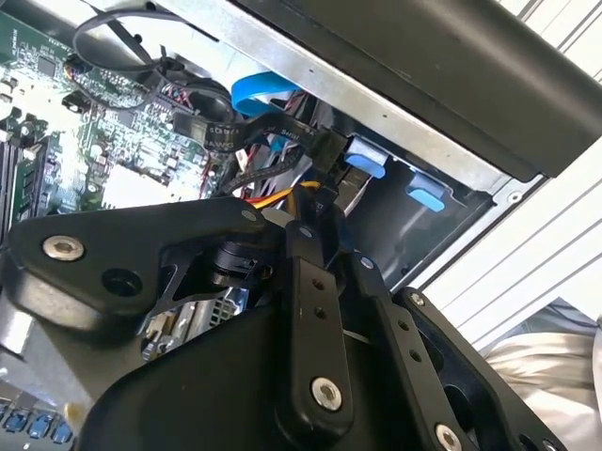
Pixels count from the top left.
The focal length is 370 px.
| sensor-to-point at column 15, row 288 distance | 64 mm |
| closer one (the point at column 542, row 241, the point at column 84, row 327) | The point at column 84, row 327 |
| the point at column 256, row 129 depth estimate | 107 mm |
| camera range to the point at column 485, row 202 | 149 mm |
